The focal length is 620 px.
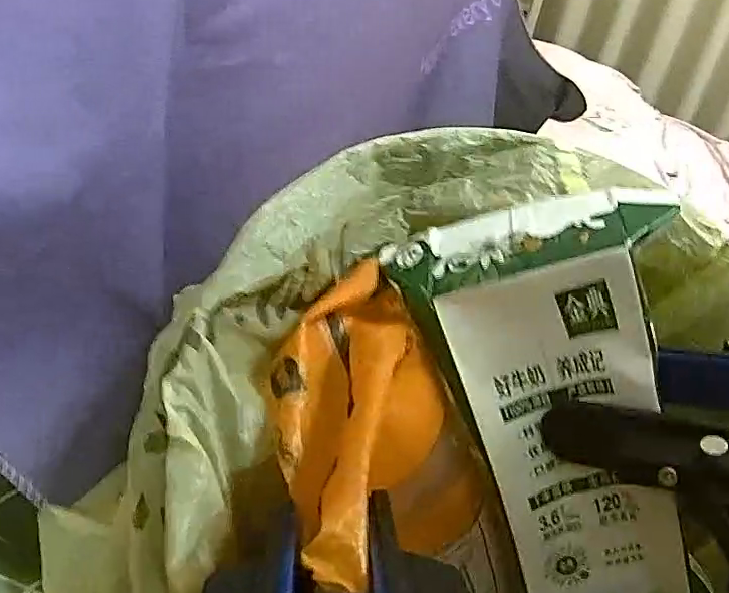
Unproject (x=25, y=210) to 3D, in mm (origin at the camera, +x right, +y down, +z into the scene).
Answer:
(-91, -26, 150)

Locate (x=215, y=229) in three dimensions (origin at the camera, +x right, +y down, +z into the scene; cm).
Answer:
(-5.0, -2.3, 20.7)

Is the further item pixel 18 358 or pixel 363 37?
pixel 363 37

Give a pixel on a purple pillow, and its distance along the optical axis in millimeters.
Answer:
[50, 28], 146 millimeters

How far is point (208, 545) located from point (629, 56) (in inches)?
81.52

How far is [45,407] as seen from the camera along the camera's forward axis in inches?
6.63

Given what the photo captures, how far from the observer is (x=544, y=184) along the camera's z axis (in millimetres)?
204

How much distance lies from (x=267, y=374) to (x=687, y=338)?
0.495 ft

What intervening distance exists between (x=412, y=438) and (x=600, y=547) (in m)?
0.07

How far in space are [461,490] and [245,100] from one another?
0.15 metres

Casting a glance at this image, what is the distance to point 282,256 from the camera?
16.5 cm

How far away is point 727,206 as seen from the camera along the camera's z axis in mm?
1186

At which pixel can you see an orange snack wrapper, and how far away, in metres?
[361, 410], 0.140 metres

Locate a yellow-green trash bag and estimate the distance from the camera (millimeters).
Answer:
[231,289], 151 millimeters

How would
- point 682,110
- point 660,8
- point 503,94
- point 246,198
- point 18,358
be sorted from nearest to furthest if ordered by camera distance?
point 18,358, point 246,198, point 503,94, point 660,8, point 682,110

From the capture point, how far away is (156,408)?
13.3 cm

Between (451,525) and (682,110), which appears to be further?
(682,110)

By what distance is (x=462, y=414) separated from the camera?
163 millimetres

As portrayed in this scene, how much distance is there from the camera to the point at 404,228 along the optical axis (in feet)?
0.64

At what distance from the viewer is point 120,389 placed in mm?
188
